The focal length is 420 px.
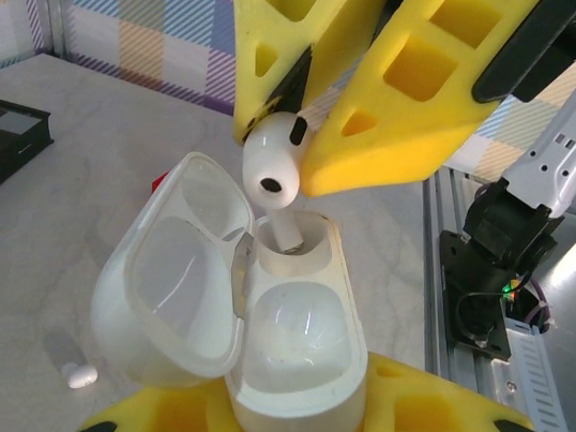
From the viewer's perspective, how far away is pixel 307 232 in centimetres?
9.0

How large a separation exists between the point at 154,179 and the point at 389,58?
20.17 inches

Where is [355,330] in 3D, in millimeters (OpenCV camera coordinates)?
(11, 18, 65)

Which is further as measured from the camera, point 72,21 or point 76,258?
point 72,21

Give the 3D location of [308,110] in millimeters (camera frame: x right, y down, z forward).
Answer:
(39, -193, 777)

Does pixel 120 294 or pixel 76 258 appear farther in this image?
pixel 76 258

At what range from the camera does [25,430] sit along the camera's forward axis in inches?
11.82

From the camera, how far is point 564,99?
0.66 metres

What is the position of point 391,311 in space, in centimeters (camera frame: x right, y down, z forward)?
(11.5, 10.6, 46.3)

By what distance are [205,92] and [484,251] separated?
58.1 cm

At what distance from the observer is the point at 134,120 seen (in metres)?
0.65

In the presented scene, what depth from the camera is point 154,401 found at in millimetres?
65

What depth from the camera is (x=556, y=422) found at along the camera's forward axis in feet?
1.31

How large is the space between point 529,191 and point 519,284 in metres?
0.18

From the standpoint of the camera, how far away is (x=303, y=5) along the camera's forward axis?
0.292 feet

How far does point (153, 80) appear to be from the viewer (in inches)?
32.37

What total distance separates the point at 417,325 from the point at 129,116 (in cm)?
51.7

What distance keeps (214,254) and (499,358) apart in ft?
1.52

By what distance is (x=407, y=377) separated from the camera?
0.07 m

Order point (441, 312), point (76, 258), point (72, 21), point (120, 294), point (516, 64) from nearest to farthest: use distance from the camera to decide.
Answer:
point (120, 294), point (516, 64), point (76, 258), point (441, 312), point (72, 21)

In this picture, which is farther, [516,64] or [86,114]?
[86,114]

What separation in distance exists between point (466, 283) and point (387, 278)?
0.09 m

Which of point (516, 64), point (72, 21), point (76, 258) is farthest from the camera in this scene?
point (72, 21)
